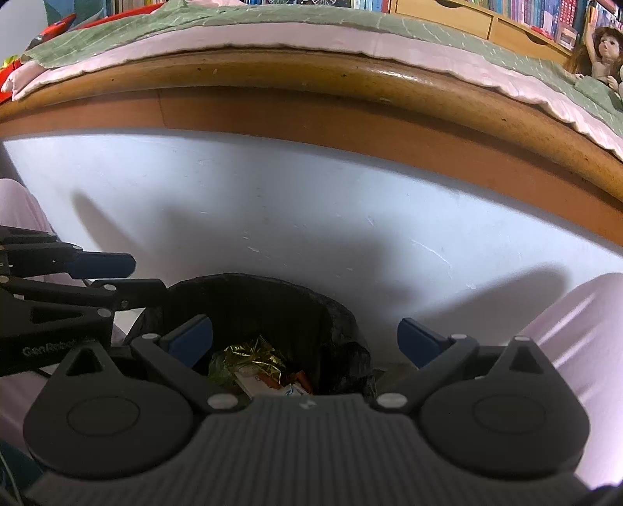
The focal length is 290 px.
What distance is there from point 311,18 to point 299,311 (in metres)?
0.319

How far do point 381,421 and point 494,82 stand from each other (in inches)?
6.49

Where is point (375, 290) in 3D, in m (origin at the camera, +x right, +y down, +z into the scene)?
(0.075, 0.048, 0.316)

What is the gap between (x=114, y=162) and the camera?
10.66 inches

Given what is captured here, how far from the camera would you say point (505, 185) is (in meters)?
0.156

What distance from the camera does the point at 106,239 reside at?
41.5cm

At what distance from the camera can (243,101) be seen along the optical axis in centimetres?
16.4

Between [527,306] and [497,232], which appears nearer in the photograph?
[497,232]

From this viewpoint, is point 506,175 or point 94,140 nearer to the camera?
point 506,175

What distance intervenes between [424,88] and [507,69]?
0.338ft

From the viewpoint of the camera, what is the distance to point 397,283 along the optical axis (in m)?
0.298

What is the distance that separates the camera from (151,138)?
0.234 meters

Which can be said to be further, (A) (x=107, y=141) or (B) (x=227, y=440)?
(A) (x=107, y=141)

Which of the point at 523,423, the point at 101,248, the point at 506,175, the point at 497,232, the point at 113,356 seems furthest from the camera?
the point at 101,248

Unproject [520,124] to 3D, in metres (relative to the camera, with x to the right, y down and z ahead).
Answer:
(0.115, -0.067, 0.115)

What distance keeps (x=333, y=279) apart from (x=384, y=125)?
0.200m

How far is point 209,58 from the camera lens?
0.137m

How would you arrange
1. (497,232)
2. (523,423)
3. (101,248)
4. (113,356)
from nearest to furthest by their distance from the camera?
1. (523,423)
2. (113,356)
3. (497,232)
4. (101,248)

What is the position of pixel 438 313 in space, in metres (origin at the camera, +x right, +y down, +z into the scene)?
(0.156, 0.080, 0.318)

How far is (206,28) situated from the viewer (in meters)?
0.177

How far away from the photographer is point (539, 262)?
218 mm

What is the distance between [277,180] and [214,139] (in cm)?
6.6

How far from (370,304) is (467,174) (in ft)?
0.698
